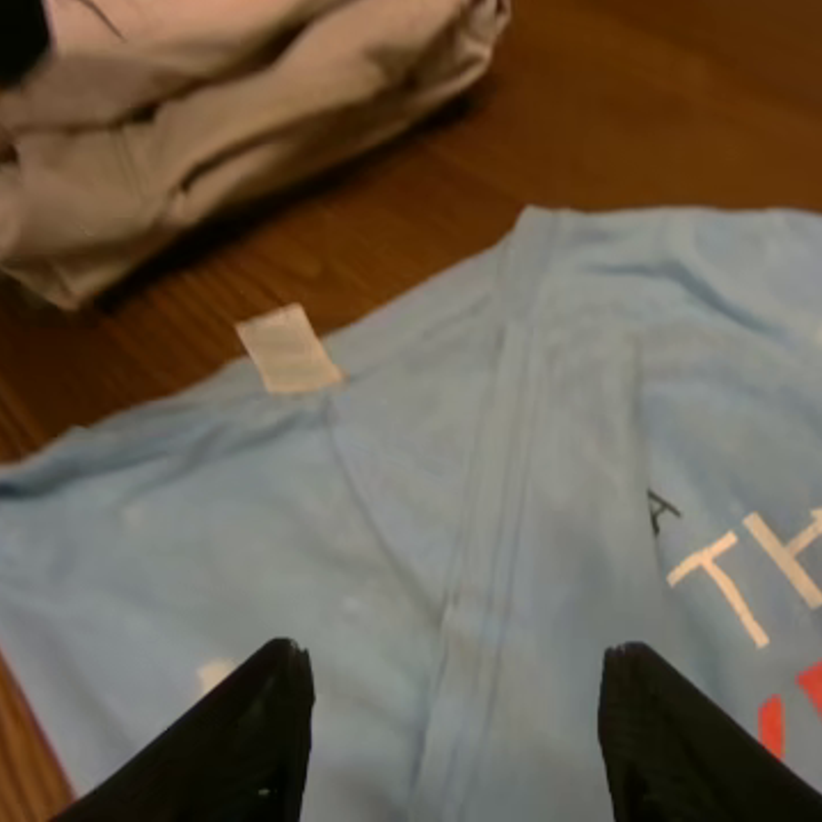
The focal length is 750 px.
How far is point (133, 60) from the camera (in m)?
0.279
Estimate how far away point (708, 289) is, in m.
0.287
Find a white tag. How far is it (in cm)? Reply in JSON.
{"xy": [280, 340], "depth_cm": 28.3}
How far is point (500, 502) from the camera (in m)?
0.238
